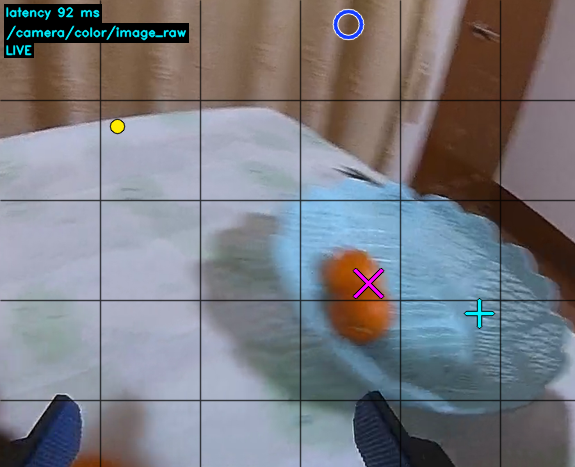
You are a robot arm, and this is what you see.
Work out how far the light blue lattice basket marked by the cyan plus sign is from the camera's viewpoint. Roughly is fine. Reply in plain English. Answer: From the lens, the light blue lattice basket marked by the cyan plus sign is about 0.31 metres away.
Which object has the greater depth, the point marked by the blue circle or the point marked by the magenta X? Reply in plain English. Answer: Between the point marked by the blue circle and the point marked by the magenta X, the greater distance from the camera belongs to the point marked by the blue circle.
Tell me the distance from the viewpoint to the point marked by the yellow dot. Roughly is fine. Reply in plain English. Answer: Seen from the camera, the point marked by the yellow dot lies at a depth of 0.45 metres.
